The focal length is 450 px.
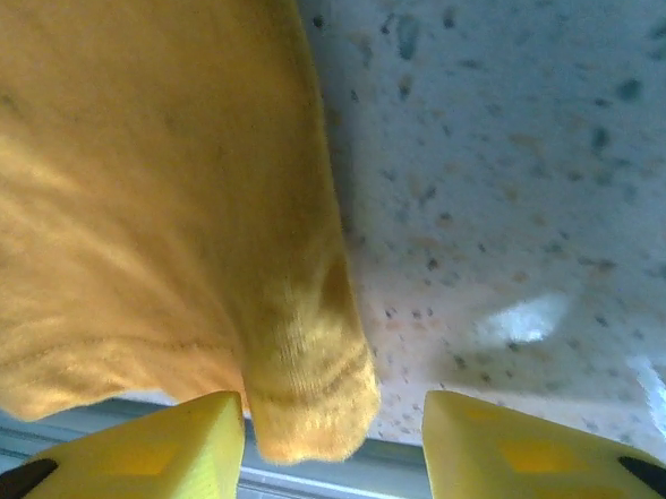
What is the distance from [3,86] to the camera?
0.240ft

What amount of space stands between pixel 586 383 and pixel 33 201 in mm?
119

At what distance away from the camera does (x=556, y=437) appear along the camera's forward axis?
2.75 inches

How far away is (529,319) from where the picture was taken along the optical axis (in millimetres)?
81

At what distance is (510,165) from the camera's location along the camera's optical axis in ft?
0.208

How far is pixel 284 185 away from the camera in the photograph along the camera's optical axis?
6.9 cm

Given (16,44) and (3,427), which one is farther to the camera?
(3,427)

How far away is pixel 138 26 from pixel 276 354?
5.7 cm

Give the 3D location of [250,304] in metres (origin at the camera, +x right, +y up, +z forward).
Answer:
(-0.015, -0.010, 0.079)

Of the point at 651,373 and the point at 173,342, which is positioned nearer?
the point at 651,373

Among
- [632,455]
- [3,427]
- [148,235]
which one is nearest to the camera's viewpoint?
[632,455]

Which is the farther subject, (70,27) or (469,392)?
(469,392)

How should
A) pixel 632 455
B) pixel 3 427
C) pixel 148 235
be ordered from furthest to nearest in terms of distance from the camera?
1. pixel 3 427
2. pixel 148 235
3. pixel 632 455

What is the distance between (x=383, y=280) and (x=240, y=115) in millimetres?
39

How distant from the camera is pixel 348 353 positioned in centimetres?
8.5

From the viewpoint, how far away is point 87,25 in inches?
2.48

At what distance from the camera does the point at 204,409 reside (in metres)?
0.080

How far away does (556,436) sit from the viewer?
0.229 feet

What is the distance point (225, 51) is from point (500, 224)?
0.048 m

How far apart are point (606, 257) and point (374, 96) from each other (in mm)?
44

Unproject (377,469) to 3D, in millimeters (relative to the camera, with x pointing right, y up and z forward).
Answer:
(14, -68, 138)

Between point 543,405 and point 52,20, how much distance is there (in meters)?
0.115

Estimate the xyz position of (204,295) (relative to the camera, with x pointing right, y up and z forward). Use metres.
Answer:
(-0.026, -0.010, 0.090)
